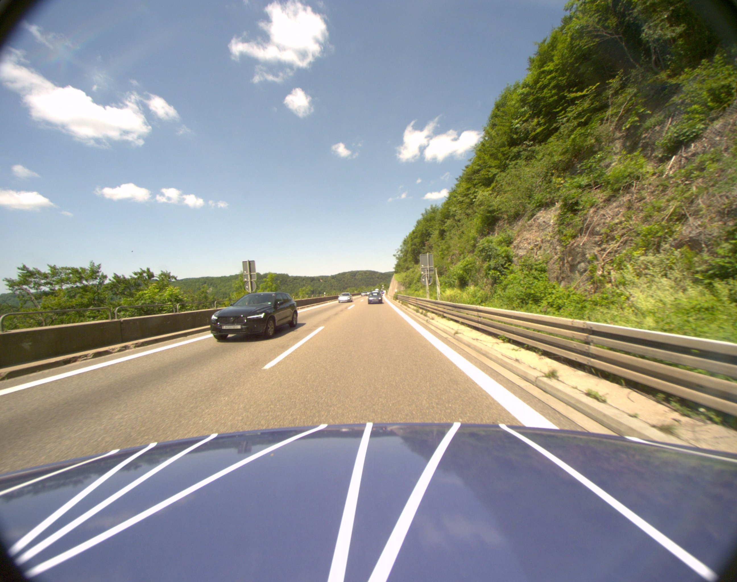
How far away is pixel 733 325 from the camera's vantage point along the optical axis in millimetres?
4010

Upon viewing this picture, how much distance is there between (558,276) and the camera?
10.2 m

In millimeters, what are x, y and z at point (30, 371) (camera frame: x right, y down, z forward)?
(-7256, 1667, 5534)

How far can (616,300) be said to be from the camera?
269 inches

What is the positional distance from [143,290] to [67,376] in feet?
42.7

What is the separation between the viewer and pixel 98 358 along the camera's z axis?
6.68m

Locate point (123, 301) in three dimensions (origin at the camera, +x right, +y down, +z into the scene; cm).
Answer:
(-1271, 40, 1333)

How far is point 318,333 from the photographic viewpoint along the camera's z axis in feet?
34.5

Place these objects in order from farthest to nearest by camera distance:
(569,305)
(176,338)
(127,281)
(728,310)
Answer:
(127,281) → (176,338) → (569,305) → (728,310)

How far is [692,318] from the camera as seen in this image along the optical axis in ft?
15.3

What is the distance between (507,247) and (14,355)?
711 inches

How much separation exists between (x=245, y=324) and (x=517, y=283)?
1018cm

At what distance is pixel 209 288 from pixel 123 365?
20.7m

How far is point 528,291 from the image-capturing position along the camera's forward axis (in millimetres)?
9597

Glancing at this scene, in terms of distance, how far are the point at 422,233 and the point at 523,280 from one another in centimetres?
4585

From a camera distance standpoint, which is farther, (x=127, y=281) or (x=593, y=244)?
(x=127, y=281)

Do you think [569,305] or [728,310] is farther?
[569,305]

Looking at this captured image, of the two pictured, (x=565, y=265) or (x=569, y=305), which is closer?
(x=569, y=305)

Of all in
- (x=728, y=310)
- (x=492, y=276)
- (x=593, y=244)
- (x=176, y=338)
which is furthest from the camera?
(x=492, y=276)

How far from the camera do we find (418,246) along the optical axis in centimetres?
5774

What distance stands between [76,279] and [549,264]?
24.7 m

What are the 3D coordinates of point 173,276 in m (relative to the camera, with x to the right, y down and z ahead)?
(-13.71, -1.18, 18.03)

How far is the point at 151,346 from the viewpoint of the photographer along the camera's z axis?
8240mm
